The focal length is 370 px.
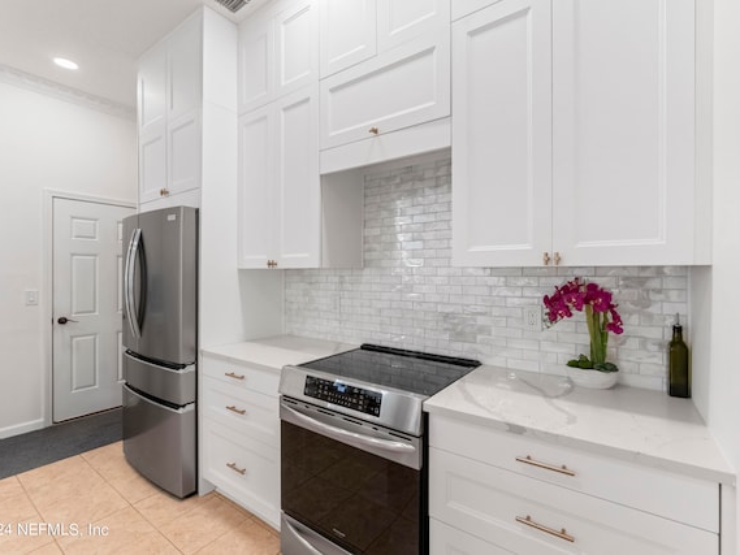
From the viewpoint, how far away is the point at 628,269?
56.4 inches

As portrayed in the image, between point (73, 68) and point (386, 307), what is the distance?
3196 mm

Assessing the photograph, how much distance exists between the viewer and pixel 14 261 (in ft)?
10.2

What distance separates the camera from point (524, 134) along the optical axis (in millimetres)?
1320

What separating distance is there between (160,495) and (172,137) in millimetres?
2275

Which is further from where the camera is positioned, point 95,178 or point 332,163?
point 95,178

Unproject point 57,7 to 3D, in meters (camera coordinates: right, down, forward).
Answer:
(-1.89, -1.65, 2.30)

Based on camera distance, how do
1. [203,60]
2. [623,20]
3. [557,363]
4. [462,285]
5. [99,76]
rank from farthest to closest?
[99,76] → [203,60] → [462,285] → [557,363] → [623,20]

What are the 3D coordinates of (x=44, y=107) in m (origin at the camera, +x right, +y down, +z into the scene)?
(-2.79, -1.47, 3.26)

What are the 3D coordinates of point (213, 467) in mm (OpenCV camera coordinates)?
(-923, 1131, 2217)

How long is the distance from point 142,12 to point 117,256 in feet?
7.41

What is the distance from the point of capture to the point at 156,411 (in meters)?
2.32

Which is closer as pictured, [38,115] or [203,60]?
[203,60]

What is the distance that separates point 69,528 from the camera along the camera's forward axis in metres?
2.00

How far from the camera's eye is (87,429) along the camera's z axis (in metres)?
3.24

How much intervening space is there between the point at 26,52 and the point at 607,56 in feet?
12.5

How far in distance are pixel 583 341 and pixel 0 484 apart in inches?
139

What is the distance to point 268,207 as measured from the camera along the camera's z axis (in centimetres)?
223

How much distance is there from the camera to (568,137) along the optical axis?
1.23 metres

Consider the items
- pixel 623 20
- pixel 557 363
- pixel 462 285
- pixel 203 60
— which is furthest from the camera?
pixel 203 60

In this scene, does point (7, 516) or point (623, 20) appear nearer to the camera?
point (623, 20)

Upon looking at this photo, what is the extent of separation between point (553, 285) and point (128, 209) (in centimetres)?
394

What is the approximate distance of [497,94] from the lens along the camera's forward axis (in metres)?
1.38
